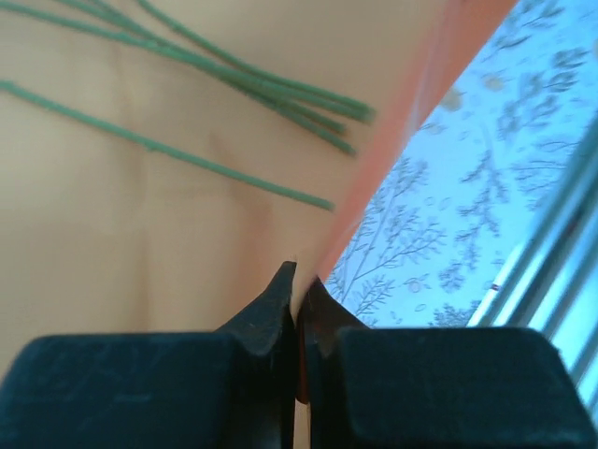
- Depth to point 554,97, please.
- 11.1 inches.
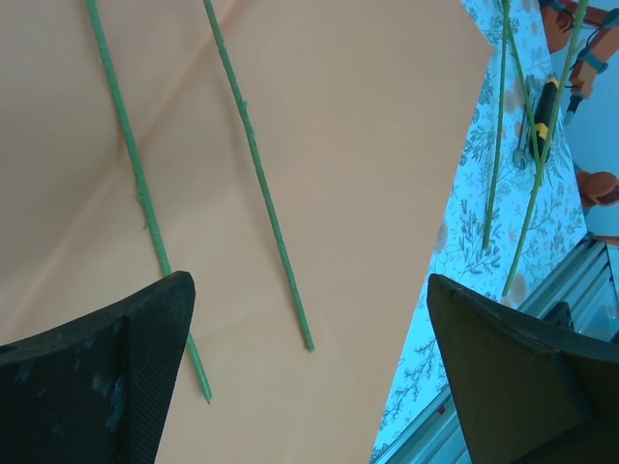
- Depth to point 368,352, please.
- 12.8 inches.
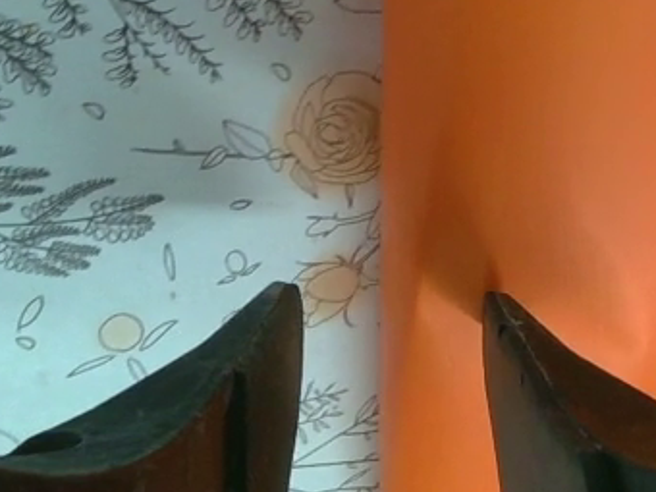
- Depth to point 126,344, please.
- 6.6 inches.
